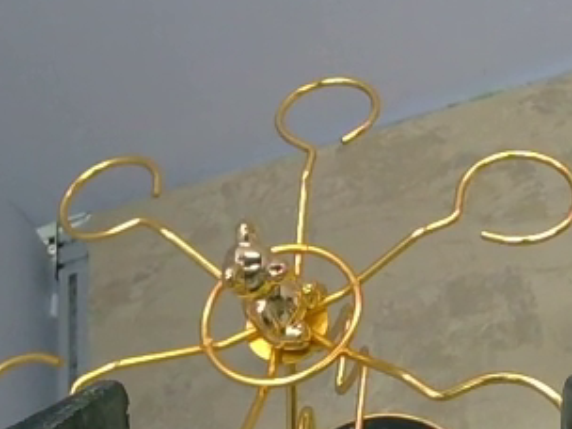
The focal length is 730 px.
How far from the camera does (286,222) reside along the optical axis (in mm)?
724

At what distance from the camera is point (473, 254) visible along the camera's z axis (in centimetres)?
64.1

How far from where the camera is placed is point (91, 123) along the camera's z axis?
74.1 cm

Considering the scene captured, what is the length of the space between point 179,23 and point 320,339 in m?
0.47

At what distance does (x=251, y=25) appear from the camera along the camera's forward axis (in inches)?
27.37

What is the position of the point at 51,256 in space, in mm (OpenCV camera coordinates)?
(-245, 46, 810)

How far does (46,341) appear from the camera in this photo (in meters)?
0.74

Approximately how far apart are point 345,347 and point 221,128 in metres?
0.52

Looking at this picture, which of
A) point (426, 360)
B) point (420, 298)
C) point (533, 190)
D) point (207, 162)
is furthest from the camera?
point (207, 162)

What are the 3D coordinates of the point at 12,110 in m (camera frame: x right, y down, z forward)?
(-0.249, -0.094, 0.718)

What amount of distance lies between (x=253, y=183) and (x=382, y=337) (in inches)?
9.39

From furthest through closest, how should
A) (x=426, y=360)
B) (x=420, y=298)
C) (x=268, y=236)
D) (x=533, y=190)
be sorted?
1. (x=268, y=236)
2. (x=533, y=190)
3. (x=420, y=298)
4. (x=426, y=360)

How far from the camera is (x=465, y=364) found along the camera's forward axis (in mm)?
574

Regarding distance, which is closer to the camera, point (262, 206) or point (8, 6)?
point (8, 6)

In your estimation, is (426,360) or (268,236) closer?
(426,360)

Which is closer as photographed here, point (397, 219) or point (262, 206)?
point (397, 219)

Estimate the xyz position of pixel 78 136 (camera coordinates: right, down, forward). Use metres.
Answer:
(-0.199, -0.074, 0.749)

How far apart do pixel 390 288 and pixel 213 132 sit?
0.26 m

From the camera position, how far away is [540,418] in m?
0.53

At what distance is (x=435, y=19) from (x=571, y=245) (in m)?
0.26

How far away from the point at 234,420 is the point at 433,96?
1.312ft

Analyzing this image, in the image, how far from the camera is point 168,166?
793 mm

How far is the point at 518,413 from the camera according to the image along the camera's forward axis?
1.757 ft
